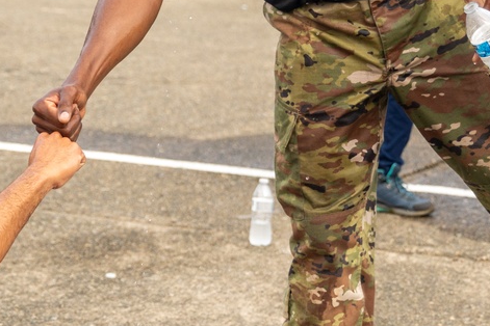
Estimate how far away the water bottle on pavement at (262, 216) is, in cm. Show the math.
Edges: (263, 177), (259, 246)
Physical size ≈ 28.3 cm
Size in the image = √((263 − 259)² + (246 − 177)²) = 69 px
Focal length ≈ 1520 px
Distance = focal length × physical size ÷ size in the image = 1520 × 28.3 ÷ 69 = 623.4 cm
